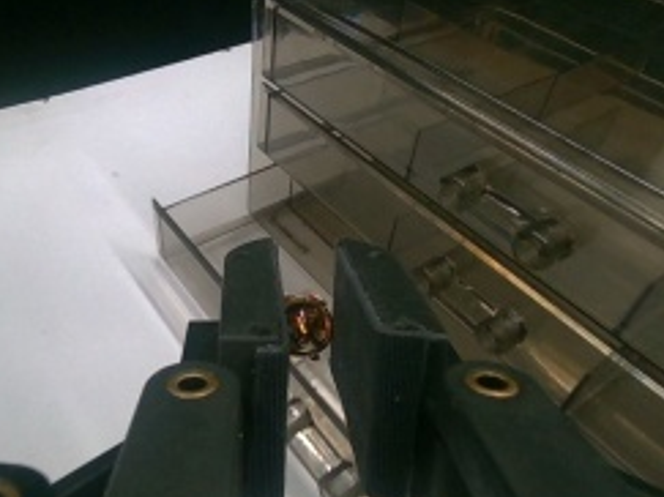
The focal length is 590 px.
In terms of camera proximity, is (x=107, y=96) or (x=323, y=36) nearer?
(x=323, y=36)

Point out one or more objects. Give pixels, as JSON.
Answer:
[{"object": "bottom drawer", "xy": [236, 230]}]

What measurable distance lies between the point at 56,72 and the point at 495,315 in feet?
1.360

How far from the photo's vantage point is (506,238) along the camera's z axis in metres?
0.162

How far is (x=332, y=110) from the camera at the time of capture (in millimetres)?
209

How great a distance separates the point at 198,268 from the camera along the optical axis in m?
0.215

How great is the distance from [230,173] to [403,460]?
241 millimetres

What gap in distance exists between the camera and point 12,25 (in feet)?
1.455

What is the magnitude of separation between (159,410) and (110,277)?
193 millimetres

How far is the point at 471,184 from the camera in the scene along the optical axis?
0.166 meters

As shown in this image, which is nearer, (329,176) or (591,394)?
(591,394)

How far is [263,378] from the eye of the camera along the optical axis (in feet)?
0.233

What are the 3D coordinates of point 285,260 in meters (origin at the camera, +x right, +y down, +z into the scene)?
(-0.021, 0.005, 0.259)

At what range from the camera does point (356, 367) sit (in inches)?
3.37

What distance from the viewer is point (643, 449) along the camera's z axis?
164 mm

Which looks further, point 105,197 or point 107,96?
point 107,96

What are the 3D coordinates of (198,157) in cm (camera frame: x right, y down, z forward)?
(-7.2, -4.9, 31.0)

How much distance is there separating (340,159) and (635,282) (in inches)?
3.99
